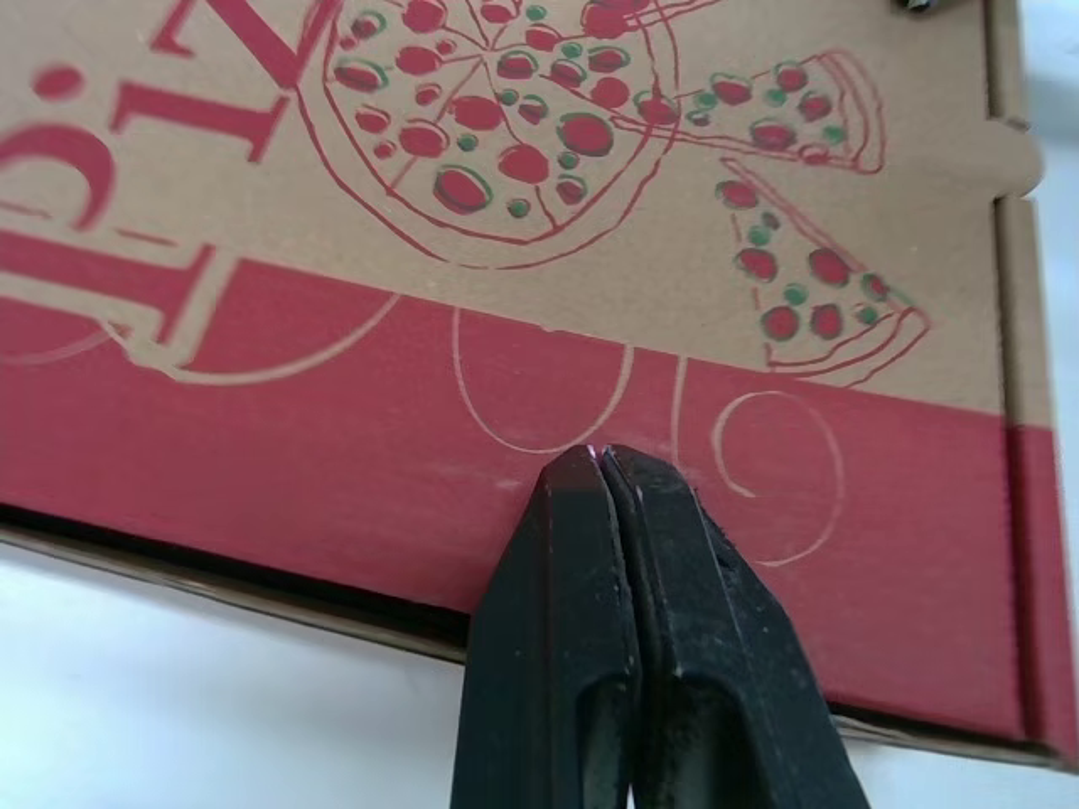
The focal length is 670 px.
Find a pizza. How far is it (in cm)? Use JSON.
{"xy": [811, 110], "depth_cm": 13.0}
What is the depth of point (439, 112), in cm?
12.7
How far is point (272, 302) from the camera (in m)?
0.107
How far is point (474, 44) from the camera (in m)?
0.134
